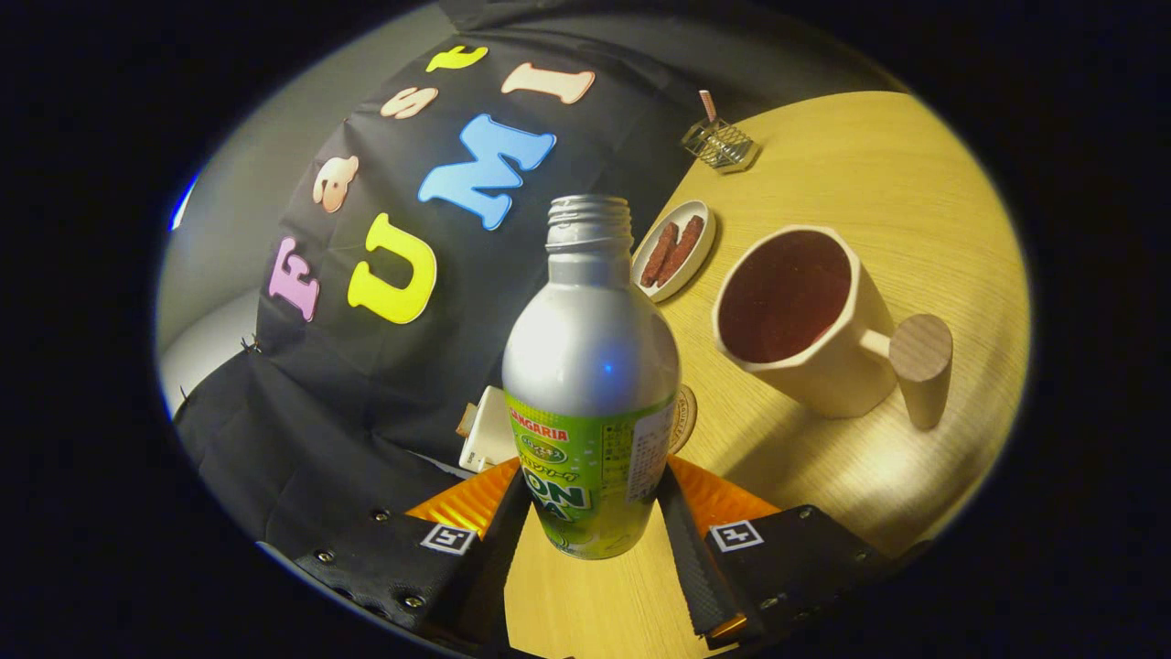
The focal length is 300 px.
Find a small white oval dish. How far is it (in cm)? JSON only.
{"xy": [675, 250], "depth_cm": 43.2}
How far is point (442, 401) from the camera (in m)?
0.786
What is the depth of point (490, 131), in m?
0.566
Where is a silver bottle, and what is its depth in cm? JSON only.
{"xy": [590, 367], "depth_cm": 8.0}
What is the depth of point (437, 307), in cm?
70.7
